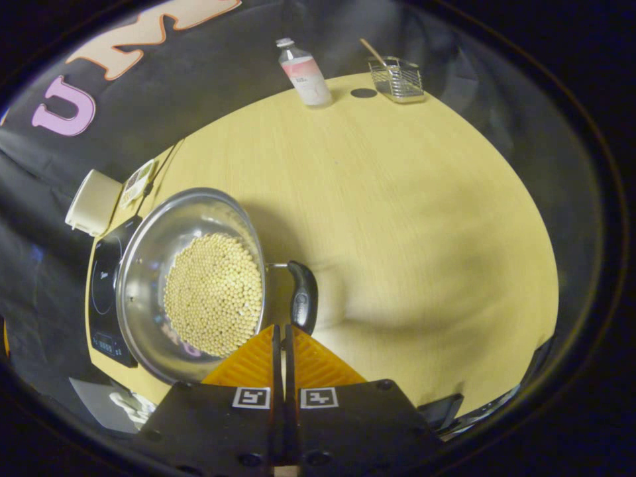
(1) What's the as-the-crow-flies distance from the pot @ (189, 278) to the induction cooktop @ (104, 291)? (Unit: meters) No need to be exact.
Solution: Roughly 0.26 m.
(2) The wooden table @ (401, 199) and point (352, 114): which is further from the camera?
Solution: Point (352, 114).
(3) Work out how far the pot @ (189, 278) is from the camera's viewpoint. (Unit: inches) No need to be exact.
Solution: Roughly 10 in.
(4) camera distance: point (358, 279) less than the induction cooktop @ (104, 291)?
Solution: Yes.
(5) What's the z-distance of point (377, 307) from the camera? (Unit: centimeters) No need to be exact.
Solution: Roughly 20 cm.
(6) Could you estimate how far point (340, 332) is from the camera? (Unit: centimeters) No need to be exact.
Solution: Roughly 20 cm.
